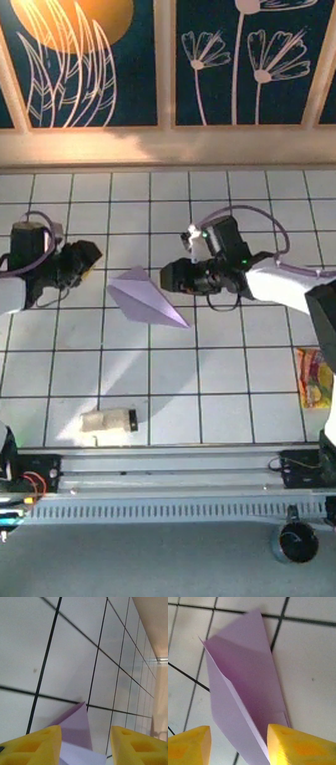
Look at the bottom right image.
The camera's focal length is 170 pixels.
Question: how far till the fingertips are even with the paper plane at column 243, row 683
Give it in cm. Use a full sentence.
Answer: Counting only the direction the gripper points, the paper plane at column 243, row 683 is ahead of the jaw tips by 8.3 cm.

